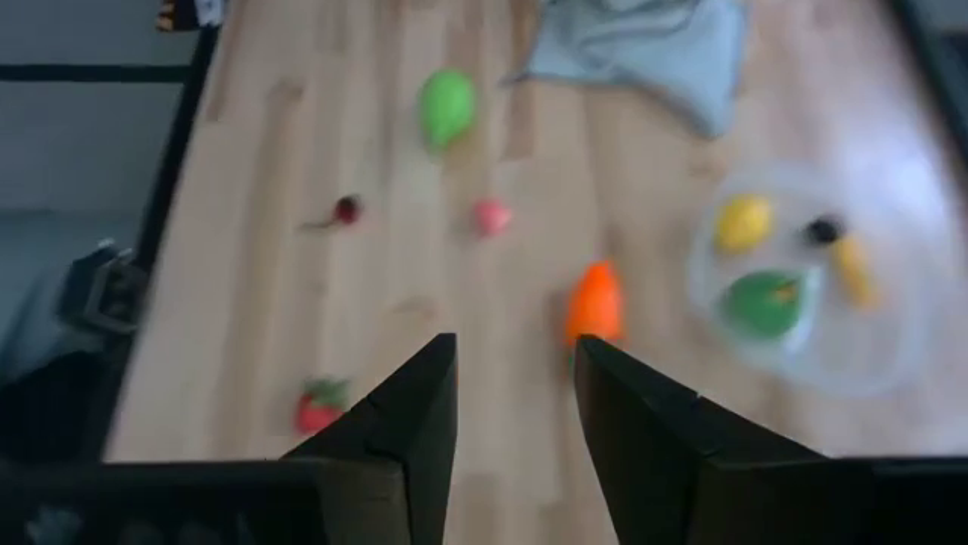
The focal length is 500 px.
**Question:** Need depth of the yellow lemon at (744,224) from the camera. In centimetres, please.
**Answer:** 38 centimetres

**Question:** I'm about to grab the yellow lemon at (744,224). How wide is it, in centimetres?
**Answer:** 4 centimetres

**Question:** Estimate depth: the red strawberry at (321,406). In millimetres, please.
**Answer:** 338 millimetres

